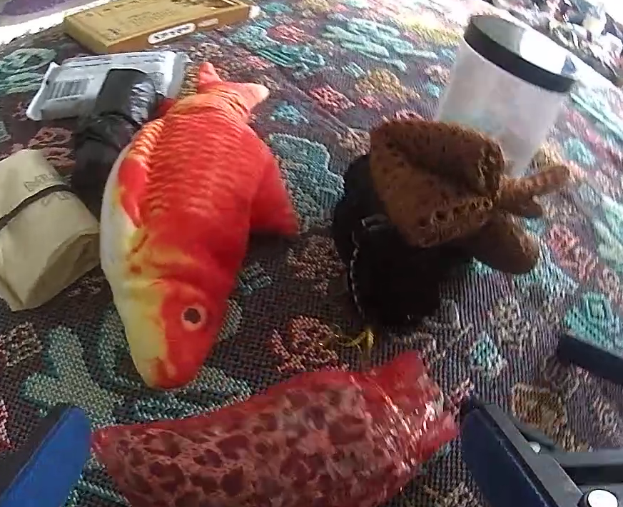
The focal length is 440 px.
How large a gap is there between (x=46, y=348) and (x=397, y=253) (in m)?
0.18

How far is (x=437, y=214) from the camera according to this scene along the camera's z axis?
0.649 feet

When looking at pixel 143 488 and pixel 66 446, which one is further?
pixel 143 488

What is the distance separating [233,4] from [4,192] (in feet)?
1.17

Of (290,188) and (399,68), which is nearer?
(290,188)

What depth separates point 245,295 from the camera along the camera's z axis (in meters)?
0.23

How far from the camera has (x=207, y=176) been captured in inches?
8.49

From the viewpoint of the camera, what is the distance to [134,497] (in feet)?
0.38

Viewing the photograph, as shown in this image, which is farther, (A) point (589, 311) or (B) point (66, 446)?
(A) point (589, 311)

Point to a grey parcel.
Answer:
(71, 89)

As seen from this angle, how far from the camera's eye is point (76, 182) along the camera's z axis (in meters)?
0.23

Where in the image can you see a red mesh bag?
[275,490]

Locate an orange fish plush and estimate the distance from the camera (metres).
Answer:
(190, 233), 0.197 metres

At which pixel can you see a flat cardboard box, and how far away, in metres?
(154, 18), 0.399 metres

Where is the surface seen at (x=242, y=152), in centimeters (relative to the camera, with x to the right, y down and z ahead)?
(-3.7, -5.6, 23.7)

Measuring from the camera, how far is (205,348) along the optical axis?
0.19 metres

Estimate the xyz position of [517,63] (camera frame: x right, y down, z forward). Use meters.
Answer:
(0.130, -0.119, 0.235)

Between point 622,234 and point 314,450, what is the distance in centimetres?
36.1

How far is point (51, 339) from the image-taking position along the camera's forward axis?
0.20 metres

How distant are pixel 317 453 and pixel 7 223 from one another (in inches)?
7.93

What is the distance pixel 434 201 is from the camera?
19.9 cm
